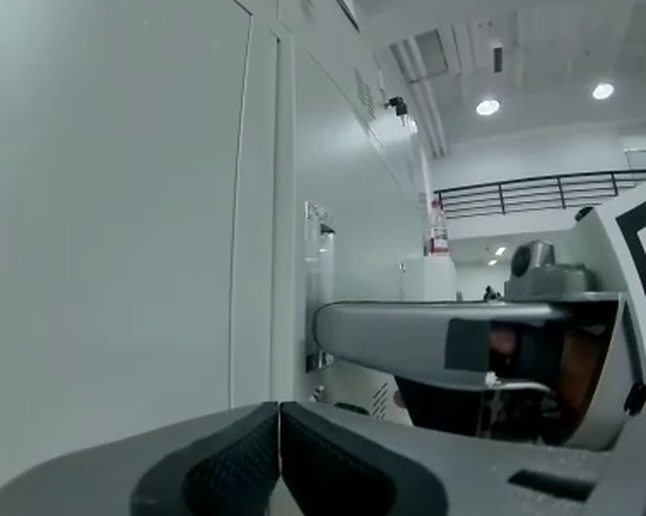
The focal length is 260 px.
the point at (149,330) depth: 8 cm
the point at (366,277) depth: 27 cm
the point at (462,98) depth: 475 cm
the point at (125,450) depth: 5 cm
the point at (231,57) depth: 13 cm
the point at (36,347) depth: 4 cm
